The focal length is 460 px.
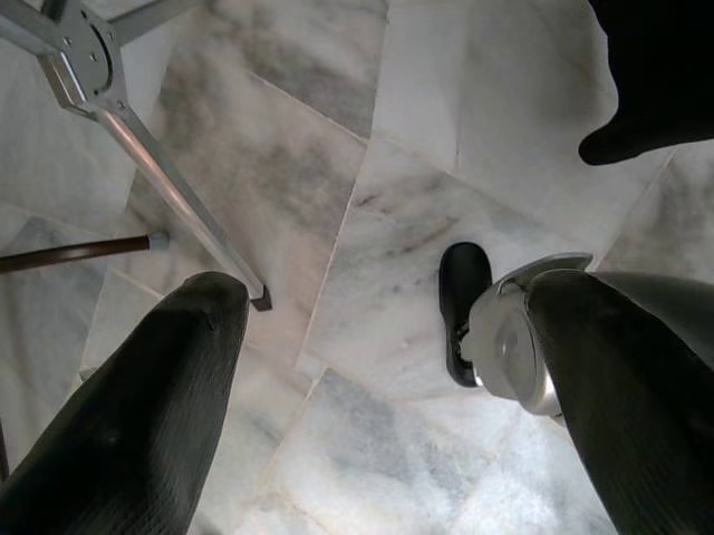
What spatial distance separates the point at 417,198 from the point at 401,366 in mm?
234

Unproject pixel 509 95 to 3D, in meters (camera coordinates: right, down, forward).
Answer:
(0.201, -0.228, 0.606)

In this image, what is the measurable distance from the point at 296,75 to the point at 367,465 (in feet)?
1.843

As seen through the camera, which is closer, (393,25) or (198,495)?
(198,495)

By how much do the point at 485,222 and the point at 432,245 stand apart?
7.9cm

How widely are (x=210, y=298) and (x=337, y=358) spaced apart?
57.7 centimetres

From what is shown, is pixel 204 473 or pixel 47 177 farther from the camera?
pixel 47 177

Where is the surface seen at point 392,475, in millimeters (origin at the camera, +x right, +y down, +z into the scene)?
(48, 300, 646)

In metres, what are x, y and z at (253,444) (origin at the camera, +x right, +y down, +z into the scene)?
(-0.154, 0.263, 0.668)

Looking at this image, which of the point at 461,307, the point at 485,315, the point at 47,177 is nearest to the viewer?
the point at 485,315

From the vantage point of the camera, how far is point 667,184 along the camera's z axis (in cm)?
59.6

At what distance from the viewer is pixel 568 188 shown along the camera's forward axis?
605mm

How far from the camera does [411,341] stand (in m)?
0.634

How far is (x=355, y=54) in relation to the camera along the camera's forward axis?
624mm

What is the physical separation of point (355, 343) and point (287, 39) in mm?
437

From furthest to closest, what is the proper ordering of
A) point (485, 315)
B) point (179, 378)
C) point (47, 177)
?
point (47, 177) > point (485, 315) > point (179, 378)

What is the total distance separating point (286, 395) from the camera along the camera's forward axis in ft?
2.158

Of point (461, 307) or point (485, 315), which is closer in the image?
point (485, 315)

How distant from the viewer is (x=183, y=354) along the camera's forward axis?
0.225 feet

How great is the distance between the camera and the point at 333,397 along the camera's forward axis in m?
0.650

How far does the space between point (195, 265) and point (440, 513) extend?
498 millimetres

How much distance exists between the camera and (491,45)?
606 millimetres

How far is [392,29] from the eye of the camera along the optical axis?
617mm
